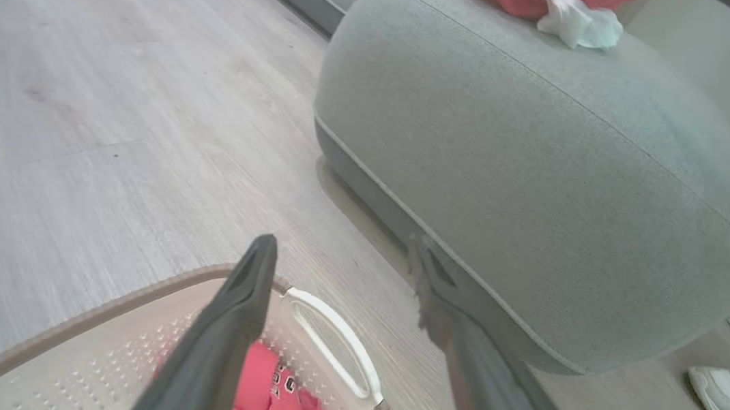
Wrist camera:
Estimate the distance from the camera to the surface at (381, 327). A rough figure will do. Reply in plain English.
Answer: Approximately 48 cm.
Which of the surface at (606, 52) and the surface at (216, 64) is at the greater distance from the camera? Reply in plain English.
Answer: The surface at (216, 64) is deeper.
Of the surface at (56, 84) and the surface at (33, 402), which one is farther from the camera? Reply in plain English.
Answer: The surface at (56, 84) is the more distant one.
